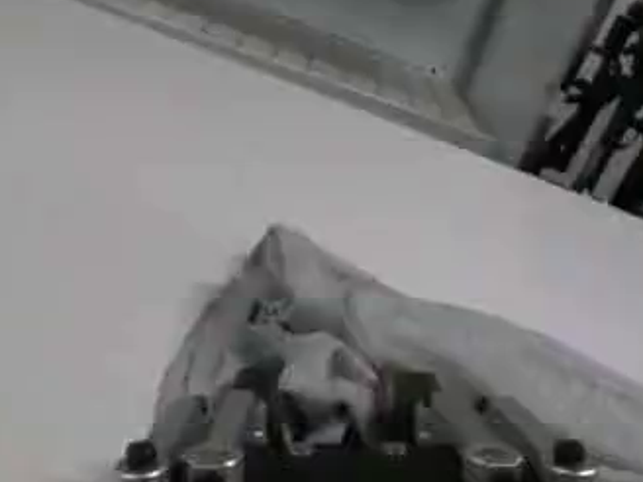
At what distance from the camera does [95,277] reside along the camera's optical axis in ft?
0.761

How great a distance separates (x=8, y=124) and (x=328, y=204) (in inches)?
6.58

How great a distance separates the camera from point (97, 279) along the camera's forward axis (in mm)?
231

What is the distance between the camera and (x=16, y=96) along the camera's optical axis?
0.332m

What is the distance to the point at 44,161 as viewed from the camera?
0.936ft

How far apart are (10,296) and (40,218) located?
5.0cm

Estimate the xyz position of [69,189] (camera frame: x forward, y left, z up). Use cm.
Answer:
(27.4, 10.9, 2.2)

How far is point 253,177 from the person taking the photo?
352mm

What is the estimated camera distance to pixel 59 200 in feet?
0.866

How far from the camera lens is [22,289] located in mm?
211

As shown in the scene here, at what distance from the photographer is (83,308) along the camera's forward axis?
8.50 inches

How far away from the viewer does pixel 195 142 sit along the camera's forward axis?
365mm

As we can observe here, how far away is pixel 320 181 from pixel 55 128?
148mm

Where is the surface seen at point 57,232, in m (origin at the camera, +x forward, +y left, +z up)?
(0.245, 0.102, 0.003)

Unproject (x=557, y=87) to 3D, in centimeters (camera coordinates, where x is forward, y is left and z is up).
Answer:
(86.5, -31.2, 20.4)
